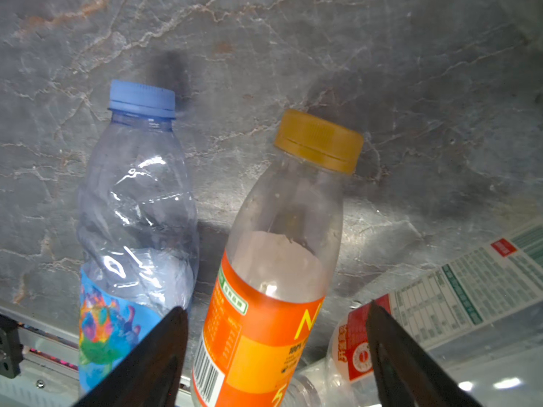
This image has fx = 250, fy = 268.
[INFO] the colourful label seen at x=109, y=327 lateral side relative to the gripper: left
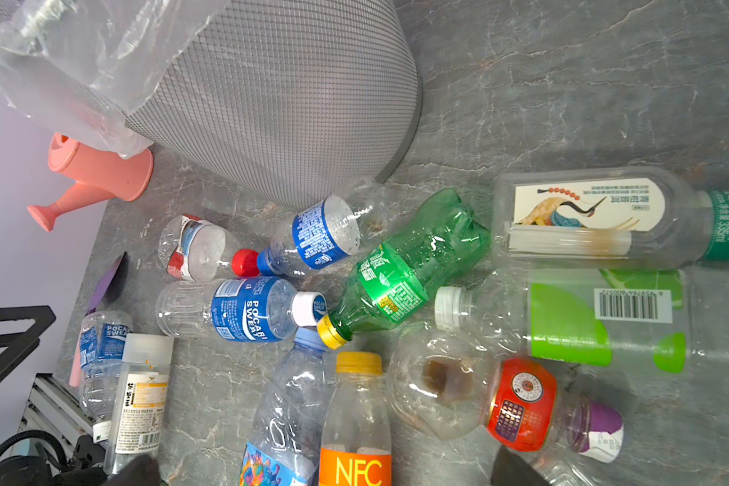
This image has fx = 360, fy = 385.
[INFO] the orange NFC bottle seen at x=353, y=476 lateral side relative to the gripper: right
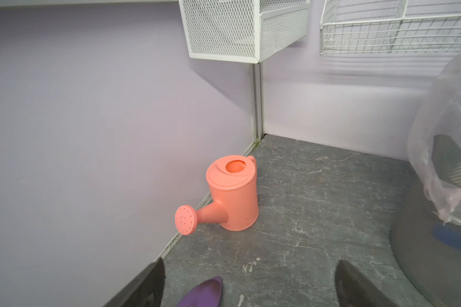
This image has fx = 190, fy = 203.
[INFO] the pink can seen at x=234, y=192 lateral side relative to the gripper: left
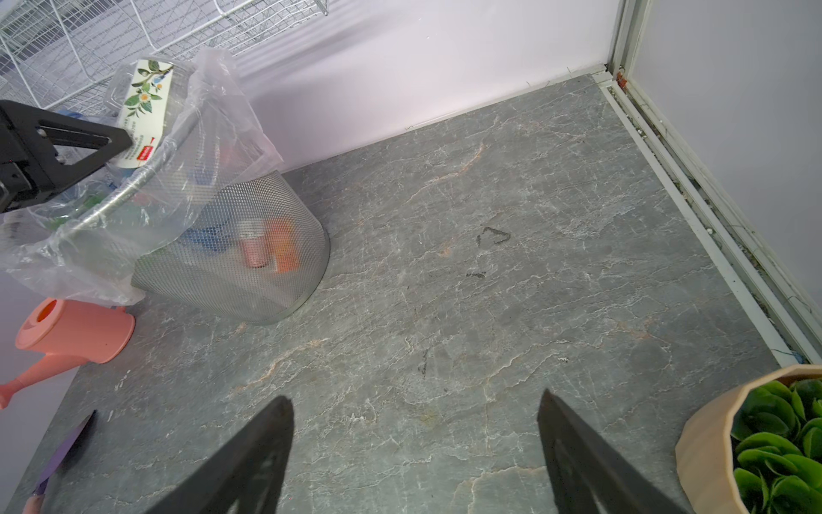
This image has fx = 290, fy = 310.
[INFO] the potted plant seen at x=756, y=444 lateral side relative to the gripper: right
